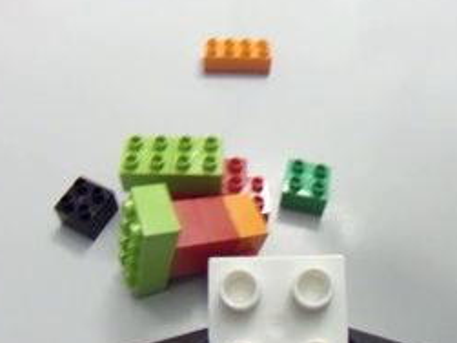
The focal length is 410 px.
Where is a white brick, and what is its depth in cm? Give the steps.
Location: (279, 316)
Edges: (208, 325), (348, 325)
Span in the image = 348 − 208 = 140 px
Real span ≈ 3.3 cm
Distance = focal length × real span ÷ span in the image = 410 × 3.3 ÷ 140 = 9.7 cm
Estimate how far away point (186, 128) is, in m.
0.322
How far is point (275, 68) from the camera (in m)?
0.382
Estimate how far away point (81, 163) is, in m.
0.292
